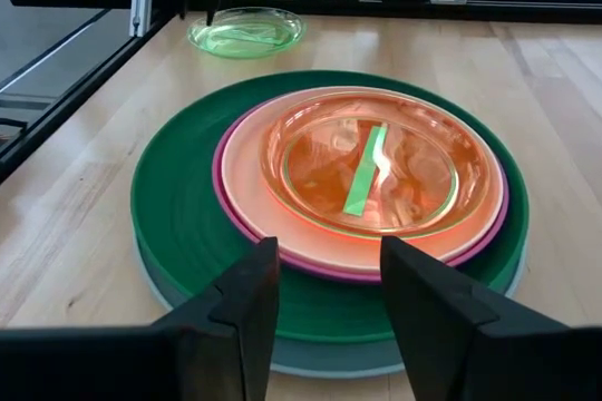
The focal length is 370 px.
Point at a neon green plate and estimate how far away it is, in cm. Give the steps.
Position in the image: (244, 40)
Edges: (187, 32), (302, 32)
Size in pixels = 302 - 187 = 115 px
Real size ~ 15.8 cm
Distance = focal length * real size / size in pixels = 370 * 15.8 / 115 = 50.8 cm
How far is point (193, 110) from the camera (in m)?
0.296
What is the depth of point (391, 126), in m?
0.271
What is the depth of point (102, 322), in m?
0.205
